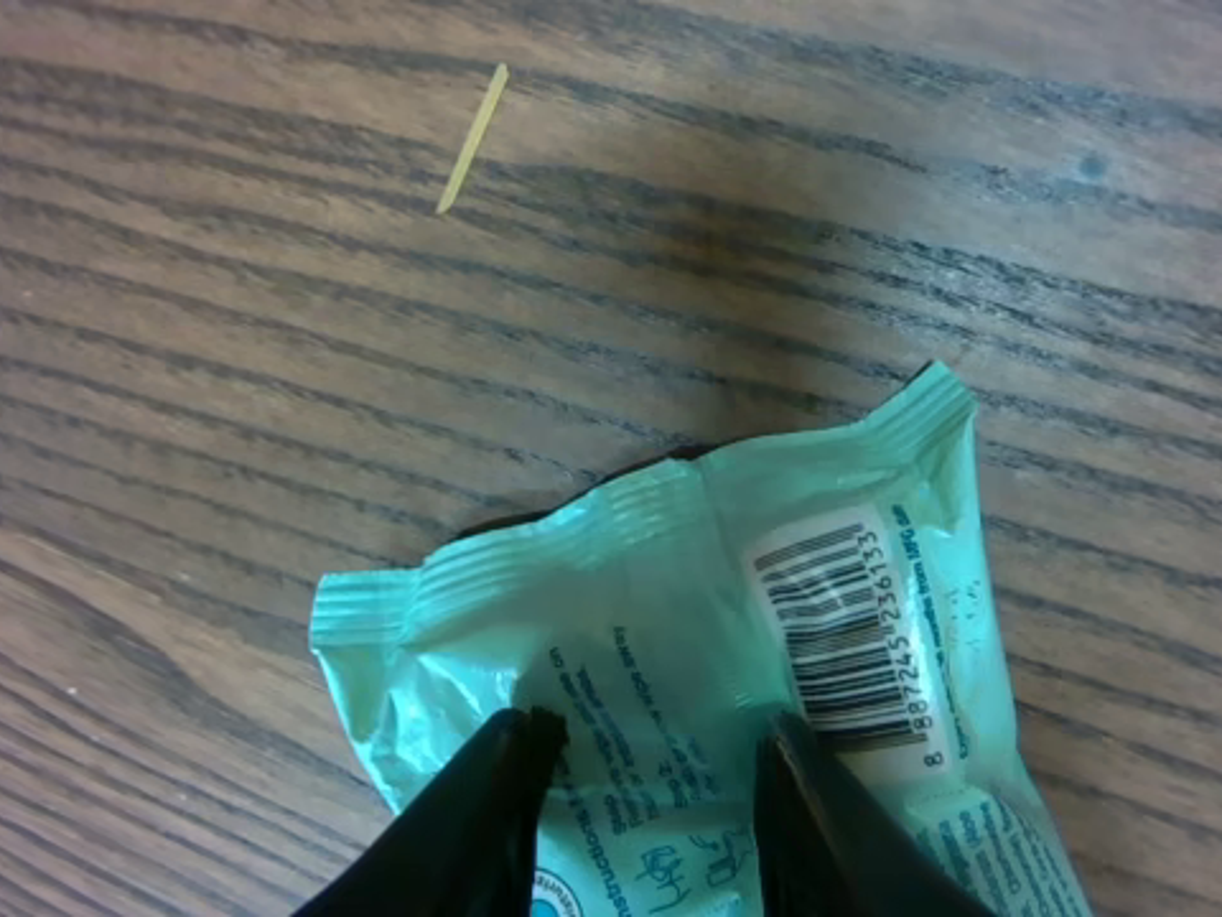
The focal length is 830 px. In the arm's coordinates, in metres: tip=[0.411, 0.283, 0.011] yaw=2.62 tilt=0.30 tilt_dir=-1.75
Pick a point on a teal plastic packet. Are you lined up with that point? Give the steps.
Teal plastic packet: at (752, 584)
Going straight down, the gripper lands at: (645, 754)
Error right in the image ≈ 0.012 m
Error up in the image ≈ 0.020 m
Image right, in the arm's axes = (cos(yaw), sin(yaw)) = (cos(2.62), sin(2.62)) = (-0.867, 0.498)
Image up, in the arm's axes = (-sin(yaw), cos(yaw)) = (-0.498, -0.867)
Move = error right × image right + error up × image up = 0.012 × (-0.867, 0.498) + 0.020 × (-0.498, -0.867) = (-0.020, -0.011) m
New position = tip + move = (0.411, 0.283) + (-0.020, -0.011) = (0.391, 0.272) m
Length of the move = √((-0.020)² + (-0.011)²) = 0.023 m
Lined up (within 0.02 m)? 0.023 ≥ 0.02, so no
